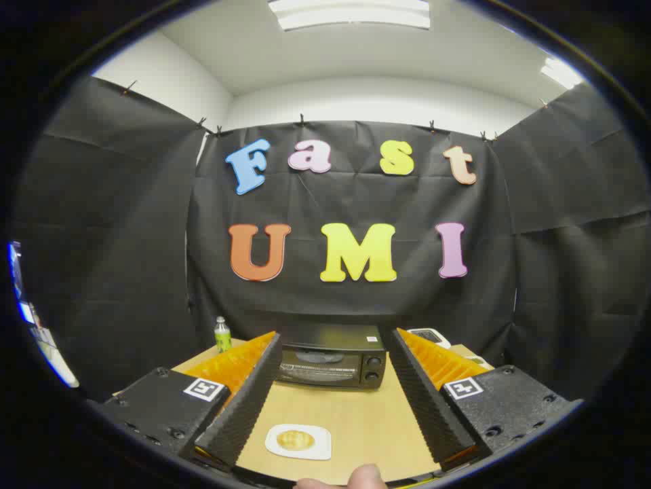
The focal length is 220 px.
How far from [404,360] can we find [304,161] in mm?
1185

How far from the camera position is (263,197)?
110.3 cm

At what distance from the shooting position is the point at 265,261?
1.023 m

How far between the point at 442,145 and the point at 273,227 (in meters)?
1.117

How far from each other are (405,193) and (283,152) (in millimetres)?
712

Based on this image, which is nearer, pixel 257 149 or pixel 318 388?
pixel 318 388

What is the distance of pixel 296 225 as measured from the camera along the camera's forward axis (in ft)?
3.477

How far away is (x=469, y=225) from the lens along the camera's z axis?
0.953 meters

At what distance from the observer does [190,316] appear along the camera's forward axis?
0.959m

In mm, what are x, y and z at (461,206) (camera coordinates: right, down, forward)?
(700, -233, 984)

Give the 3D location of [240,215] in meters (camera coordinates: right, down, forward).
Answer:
(-0.443, -0.174, 1.089)

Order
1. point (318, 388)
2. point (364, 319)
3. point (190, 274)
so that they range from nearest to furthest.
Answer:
point (318, 388), point (364, 319), point (190, 274)

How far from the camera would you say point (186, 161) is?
1011 mm

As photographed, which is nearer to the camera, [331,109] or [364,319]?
[364,319]

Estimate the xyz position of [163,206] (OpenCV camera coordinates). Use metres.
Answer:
(-0.824, -0.232, 0.888)

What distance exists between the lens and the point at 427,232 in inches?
39.13

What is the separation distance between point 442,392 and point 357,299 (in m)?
0.916

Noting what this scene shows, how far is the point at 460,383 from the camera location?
0.060 metres

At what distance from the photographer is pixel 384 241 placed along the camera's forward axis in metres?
1.009

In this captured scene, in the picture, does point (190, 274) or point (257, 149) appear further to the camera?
point (257, 149)

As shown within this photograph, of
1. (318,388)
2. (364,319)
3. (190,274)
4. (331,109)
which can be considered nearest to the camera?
(318,388)

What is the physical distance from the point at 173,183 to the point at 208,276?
60.7 cm

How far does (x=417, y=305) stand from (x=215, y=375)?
996mm
